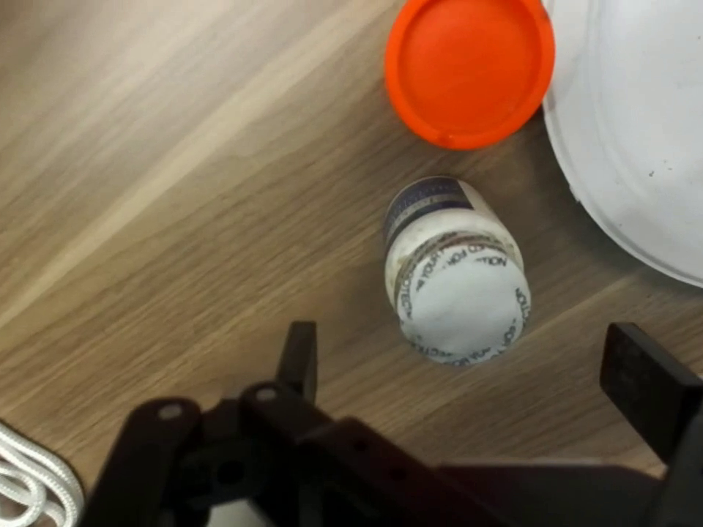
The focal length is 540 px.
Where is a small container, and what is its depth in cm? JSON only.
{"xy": [454, 268], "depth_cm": 15.3}
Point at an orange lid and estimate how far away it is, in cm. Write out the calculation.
Position in the image: (470, 46)
Opposite edges: (385, 74), (551, 74)
Size in pixels = 551 - 385 = 166 px
Physical size ≈ 5.0 cm
Depth = focal length × physical size / size in pixels = 540 × 5.0 / 166 = 16.3 cm
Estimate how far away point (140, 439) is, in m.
0.099
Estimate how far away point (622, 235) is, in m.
0.216
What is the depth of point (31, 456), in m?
0.283
